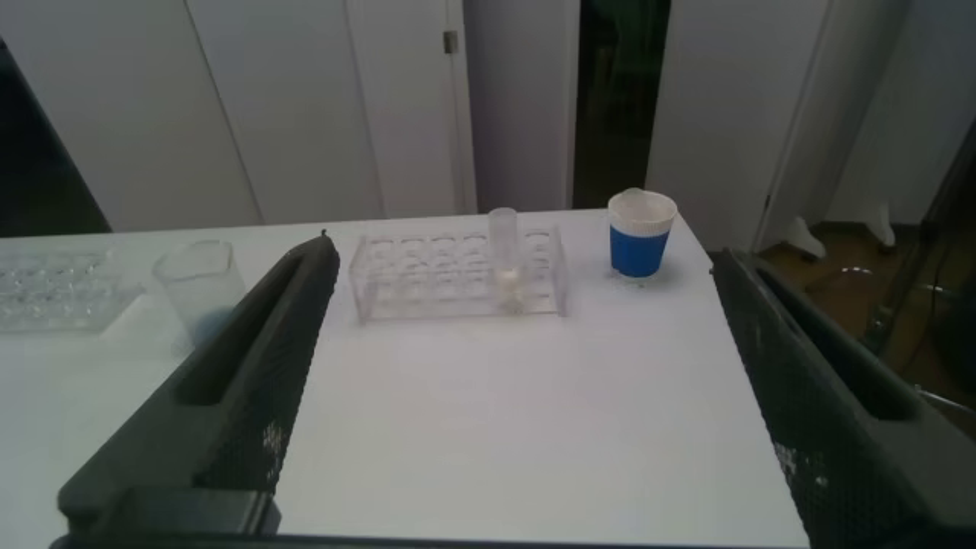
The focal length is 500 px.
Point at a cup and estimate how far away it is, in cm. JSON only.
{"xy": [642, 211], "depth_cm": 56.9}
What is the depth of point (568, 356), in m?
0.512
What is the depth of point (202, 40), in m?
1.279
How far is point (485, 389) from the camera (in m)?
0.483
